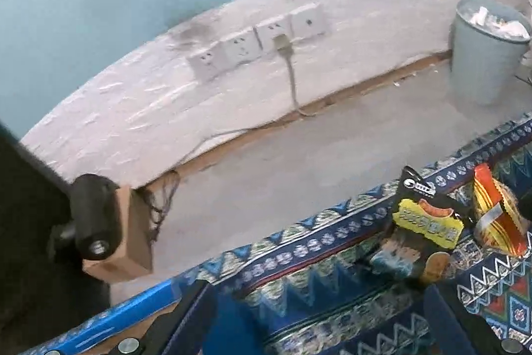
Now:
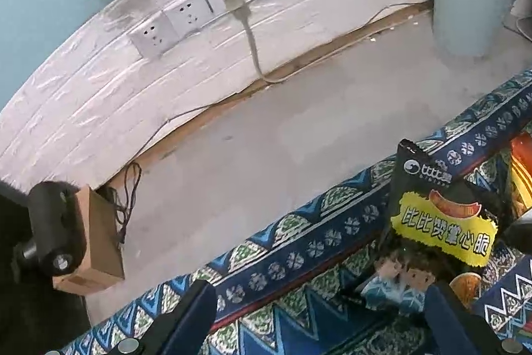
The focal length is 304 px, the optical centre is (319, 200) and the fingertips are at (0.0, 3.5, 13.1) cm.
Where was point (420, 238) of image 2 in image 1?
[411, 227]
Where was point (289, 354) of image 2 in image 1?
[317, 302]
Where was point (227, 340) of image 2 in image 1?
[274, 290]
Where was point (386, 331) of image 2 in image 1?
[385, 293]
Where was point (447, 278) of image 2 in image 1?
[427, 254]
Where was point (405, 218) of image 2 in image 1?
[402, 214]
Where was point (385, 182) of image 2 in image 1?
[392, 194]
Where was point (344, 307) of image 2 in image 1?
[356, 274]
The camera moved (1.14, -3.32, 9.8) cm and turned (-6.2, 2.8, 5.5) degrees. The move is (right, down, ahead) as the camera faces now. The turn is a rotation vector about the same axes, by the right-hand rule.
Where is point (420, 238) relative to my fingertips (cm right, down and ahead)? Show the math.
Match in image 1: (411, 227)
Lens distortion: small
Without the rotation = (411, 227) rotated by (6.2, -2.8, -5.5) degrees = (395, 186)
Disparity in y = 186 - 238 = -52 px
Pixels from centre = 186 - 200 = -14 px
Depth = (focal length * move down - pixels from centre * move ahead) / disparity = (304 * (-3.32) - (-14) * 9.8) / (-52) = (-1009.28 - (-137.2)) / (-52) = -872.08 / (-52) = 16.8 cm
Right of the camera ~ 5.9 cm
Down from the camera ~ 2.2 cm
Offset = (right, down, depth) - fingertips = (5.9, 2.2, 16.8) - (0.0, 3.5, 13.1) = (5.9, -1.3, 3.7) cm
Between the fingers? no
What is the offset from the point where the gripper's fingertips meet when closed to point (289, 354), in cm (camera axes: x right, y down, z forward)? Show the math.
Match in image 1: (317, 302)
Lens distortion: too large to triangulate
Depth ~ 17.3 cm
Right of the camera ~ -1.9 cm
Down from the camera ~ 9.7 cm
Offset = (right, down, depth) - fingertips = (-1.9, 9.7, 17.3) - (0.0, 3.5, 13.1) = (-1.9, 6.2, 4.2) cm
Between the fingers? no
